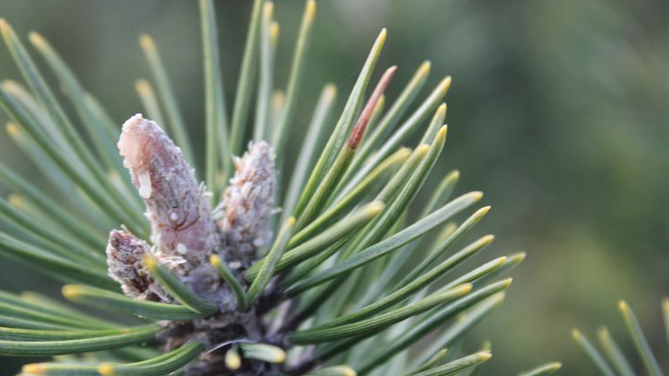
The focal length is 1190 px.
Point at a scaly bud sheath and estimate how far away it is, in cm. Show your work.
Location: (173, 206)
Edge pixels: (133, 117), (216, 302)
Size in the image = √((216 - 133)² + (302 - 117)²) = 203 px
True size ≈ 1.3 cm
Depth = focal length × true size / size in the image = 1190 × 1.3 / 203 = 7.6 cm
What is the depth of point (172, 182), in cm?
7.5
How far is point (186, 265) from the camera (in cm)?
7.8
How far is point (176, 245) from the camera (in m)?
0.078
